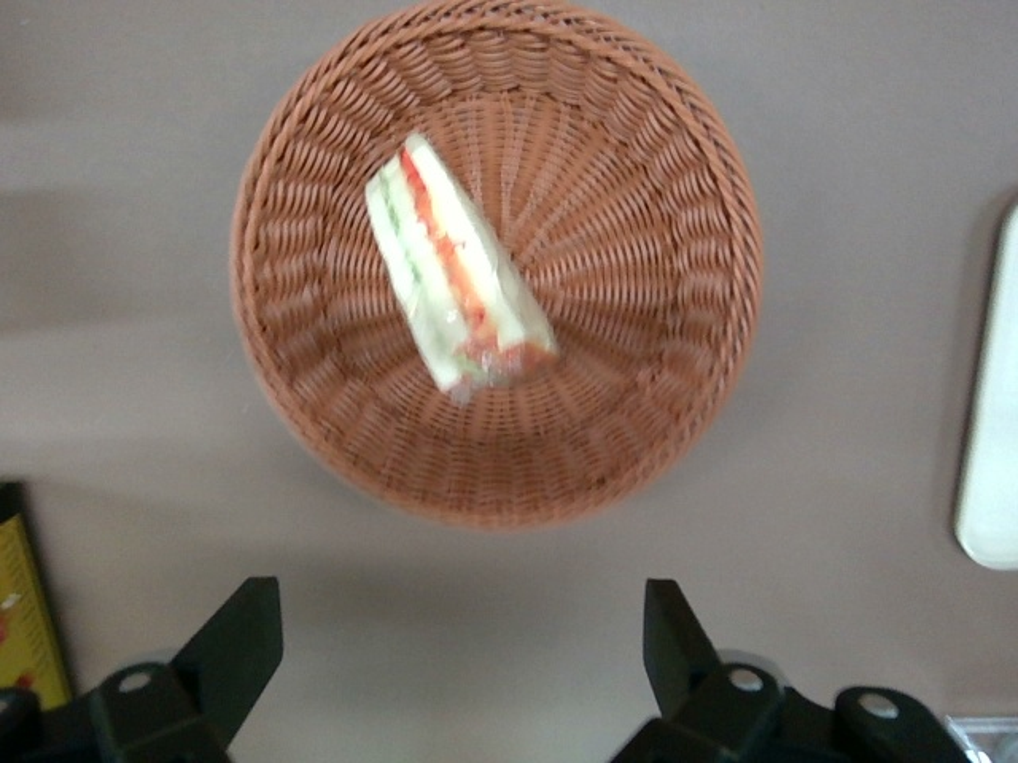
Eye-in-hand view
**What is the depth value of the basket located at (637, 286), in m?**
0.378 metres.

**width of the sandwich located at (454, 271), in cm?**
5.6 centimetres.

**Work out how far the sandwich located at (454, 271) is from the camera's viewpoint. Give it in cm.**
28.8 centimetres.

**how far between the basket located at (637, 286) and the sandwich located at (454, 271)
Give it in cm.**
13.7 centimetres.

